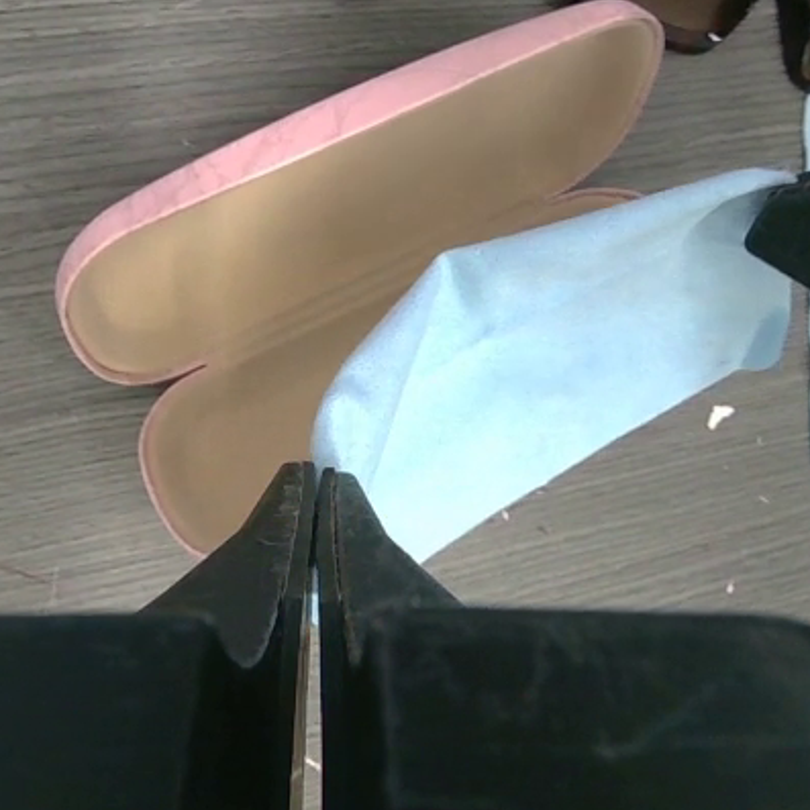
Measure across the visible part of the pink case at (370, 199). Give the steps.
Actual size ≈ 14.2 cm
Edge pixels: (154, 383), (605, 0)
Apparent size = √((605 - 154)² + (383 - 0)²) = 592 px
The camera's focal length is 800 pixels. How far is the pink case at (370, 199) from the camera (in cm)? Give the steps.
Distance = focal length × actual size / apparent size = 800 × 14.2 / 592 = 19.2 cm
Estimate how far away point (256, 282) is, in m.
0.213
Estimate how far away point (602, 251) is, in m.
0.165
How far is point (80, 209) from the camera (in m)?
0.205
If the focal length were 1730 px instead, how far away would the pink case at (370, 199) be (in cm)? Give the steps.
Distance = focal length × actual size / apparent size = 1730 × 14.2 / 592 = 41.5 cm
